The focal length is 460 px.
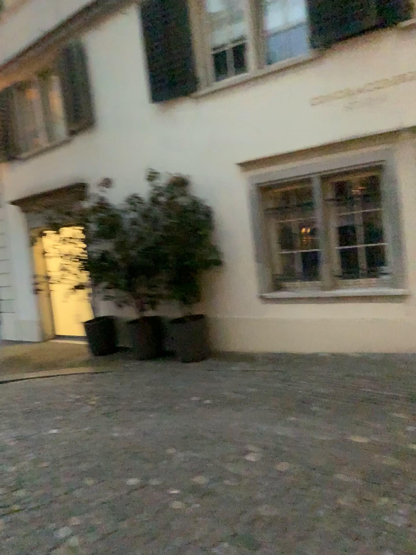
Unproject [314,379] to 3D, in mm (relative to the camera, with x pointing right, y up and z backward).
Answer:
(1044, -1052, -4480)

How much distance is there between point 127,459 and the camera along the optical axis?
3.20 m

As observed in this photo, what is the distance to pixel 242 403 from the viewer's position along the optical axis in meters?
4.03

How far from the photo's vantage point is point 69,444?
11.9ft

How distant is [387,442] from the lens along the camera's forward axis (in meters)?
2.98

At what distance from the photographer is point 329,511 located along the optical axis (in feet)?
7.58

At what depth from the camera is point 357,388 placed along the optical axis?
407 centimetres

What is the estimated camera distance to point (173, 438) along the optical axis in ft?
11.4

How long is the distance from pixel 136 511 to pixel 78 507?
0.38 meters

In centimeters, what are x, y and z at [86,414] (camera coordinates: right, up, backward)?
(-112, -132, -427)

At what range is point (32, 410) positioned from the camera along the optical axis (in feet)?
15.1

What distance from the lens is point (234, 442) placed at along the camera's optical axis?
3.25m

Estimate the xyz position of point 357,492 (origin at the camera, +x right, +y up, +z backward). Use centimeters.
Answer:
(80, -117, -245)

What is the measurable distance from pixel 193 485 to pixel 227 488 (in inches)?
8.5

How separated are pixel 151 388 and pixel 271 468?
2.22 meters
